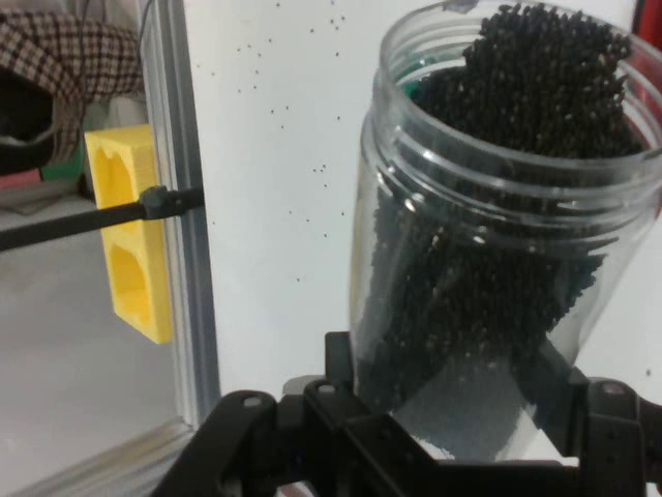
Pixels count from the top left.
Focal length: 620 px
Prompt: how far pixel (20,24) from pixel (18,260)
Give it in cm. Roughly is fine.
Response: 82 cm

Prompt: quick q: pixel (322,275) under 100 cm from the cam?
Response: yes

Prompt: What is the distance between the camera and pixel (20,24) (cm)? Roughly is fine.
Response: 110 cm

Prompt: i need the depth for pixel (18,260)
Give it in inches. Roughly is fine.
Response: 68 in

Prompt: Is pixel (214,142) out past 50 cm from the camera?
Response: yes

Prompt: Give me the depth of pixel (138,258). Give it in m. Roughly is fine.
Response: 0.90 m

